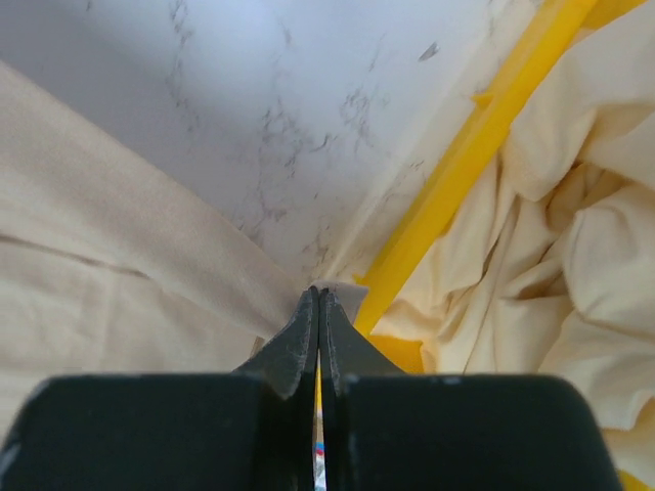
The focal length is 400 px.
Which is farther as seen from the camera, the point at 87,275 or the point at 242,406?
the point at 87,275

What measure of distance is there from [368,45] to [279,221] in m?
0.11

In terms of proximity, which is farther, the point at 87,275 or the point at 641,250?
the point at 87,275

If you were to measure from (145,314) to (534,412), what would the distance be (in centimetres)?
24.9

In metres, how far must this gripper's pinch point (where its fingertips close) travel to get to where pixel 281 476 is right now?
0.10

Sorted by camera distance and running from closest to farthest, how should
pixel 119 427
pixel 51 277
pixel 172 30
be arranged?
pixel 119 427, pixel 172 30, pixel 51 277

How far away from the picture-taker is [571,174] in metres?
0.21

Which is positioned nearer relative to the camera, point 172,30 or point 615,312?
point 615,312

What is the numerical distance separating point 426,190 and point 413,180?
0.044ft

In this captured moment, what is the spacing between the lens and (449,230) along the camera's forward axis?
20.1cm

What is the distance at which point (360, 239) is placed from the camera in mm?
255

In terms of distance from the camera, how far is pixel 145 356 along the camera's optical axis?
0.25 m

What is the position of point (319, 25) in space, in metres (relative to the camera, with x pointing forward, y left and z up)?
(0.218, 0.003, 0.122)

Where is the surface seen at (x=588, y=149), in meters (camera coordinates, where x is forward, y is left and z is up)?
(0.168, -0.112, 0.041)

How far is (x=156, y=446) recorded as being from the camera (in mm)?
30

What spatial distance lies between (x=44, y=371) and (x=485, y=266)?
0.27 m

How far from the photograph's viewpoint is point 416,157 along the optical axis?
24.4cm

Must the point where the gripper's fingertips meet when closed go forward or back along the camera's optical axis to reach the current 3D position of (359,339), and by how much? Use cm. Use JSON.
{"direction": "back", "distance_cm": 5.1}

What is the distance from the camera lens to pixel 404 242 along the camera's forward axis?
7.80 inches

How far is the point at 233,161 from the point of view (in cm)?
23.4

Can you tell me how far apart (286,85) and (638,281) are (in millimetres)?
189

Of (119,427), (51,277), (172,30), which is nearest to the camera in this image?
(119,427)

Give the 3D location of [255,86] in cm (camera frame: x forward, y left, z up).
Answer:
(22.3, 4.0, 9.0)

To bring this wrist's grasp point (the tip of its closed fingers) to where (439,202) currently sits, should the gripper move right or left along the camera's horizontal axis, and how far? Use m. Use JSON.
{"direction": "right", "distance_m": 0.057}

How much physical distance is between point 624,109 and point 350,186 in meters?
0.14

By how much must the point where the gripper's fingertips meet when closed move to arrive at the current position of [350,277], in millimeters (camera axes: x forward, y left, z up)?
(113, -18, 0)

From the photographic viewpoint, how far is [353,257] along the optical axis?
0.26 m
